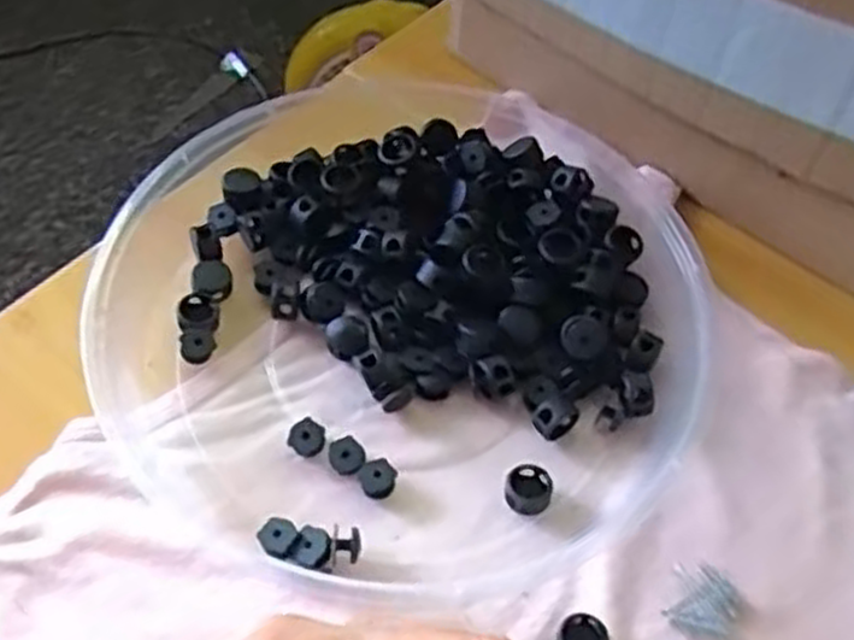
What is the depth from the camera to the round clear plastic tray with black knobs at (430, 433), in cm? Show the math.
Edges: (79, 332), (712, 332)
Actual size across the line of sight ≈ 25.7 cm
Size in pixels = 712 - 79 = 633 px
Focal length ≈ 930 px
Distance from the camera = focal length * actual size / size in pixels = 930 * 25.7 / 633 = 37.8 cm
